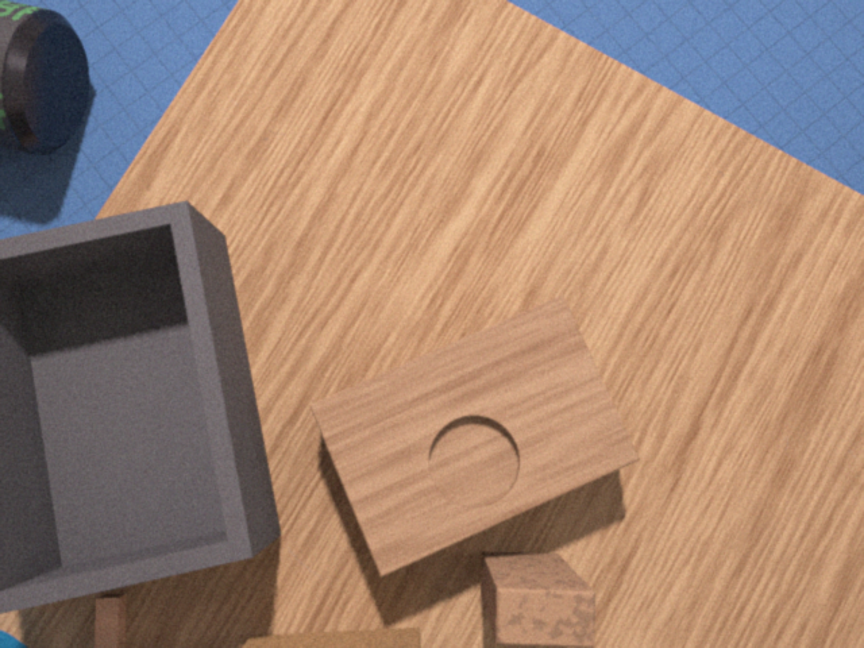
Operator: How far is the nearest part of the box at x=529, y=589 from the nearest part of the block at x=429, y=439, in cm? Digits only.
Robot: 1.1
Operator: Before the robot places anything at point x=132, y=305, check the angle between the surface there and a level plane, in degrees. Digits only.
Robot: 0
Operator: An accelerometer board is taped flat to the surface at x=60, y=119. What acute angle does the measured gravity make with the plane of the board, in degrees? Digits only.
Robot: 0
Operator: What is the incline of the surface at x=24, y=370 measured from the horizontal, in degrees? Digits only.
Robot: 90
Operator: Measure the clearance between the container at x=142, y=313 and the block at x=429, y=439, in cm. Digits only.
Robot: 2.4
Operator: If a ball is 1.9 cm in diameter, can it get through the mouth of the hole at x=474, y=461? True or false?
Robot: true
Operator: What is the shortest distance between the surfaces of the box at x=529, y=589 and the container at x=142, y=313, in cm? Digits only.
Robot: 7.7
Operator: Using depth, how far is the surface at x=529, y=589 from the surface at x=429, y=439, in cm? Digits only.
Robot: 6.2
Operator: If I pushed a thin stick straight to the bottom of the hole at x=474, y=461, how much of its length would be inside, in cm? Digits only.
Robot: 0.5
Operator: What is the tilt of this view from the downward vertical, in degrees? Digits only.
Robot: 7
